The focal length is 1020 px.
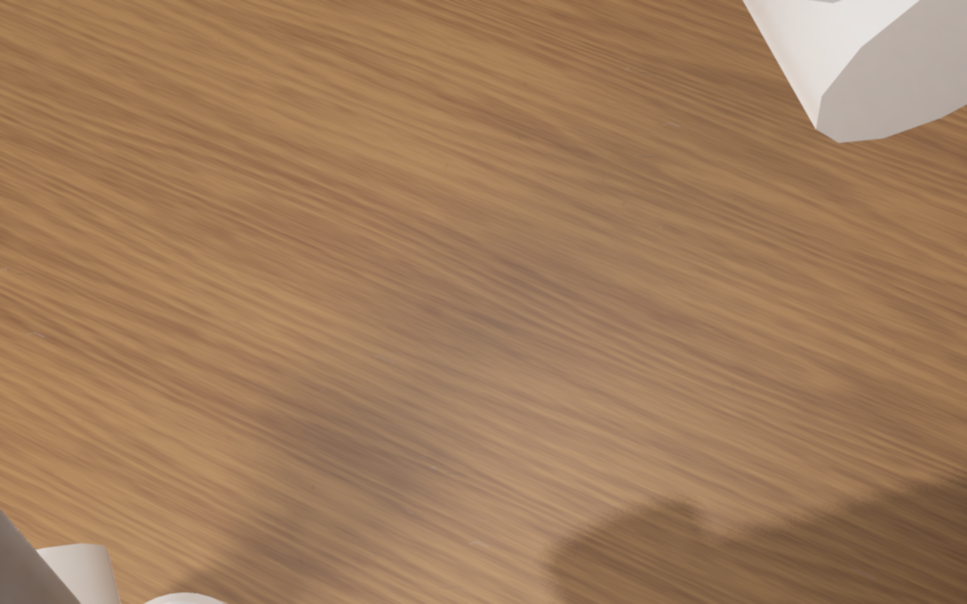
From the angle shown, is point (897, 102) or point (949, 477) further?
point (949, 477)

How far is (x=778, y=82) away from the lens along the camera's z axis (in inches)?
23.01

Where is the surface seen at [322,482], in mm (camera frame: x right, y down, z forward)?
(-80, 90, 504)

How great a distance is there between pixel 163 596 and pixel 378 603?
9.8cm

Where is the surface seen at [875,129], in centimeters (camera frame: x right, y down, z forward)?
(7.0, -3.1, 18.3)

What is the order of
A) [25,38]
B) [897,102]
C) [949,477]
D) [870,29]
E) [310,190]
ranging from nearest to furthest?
1. [870,29]
2. [897,102]
3. [949,477]
4. [310,190]
5. [25,38]

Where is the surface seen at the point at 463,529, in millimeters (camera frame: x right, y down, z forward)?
(-10, 111, 495)

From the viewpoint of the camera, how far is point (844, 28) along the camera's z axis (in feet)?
0.50

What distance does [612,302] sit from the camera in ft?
1.76

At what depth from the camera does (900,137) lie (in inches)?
22.47

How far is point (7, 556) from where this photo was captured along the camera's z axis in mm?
180

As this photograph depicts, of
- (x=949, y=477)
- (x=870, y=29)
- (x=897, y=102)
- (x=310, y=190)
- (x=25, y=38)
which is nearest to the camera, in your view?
(x=870, y=29)

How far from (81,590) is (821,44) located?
25.8 cm

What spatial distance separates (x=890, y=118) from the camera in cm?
18.1

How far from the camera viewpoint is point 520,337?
20.88 inches

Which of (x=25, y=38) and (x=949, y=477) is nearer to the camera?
(x=949, y=477)

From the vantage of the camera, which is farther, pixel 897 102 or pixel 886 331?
pixel 886 331

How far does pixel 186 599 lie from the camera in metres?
0.45

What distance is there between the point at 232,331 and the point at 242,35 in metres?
0.18

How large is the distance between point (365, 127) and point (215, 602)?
26.8cm

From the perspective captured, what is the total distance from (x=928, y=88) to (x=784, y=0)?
0.03 m

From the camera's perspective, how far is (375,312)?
53.6 centimetres
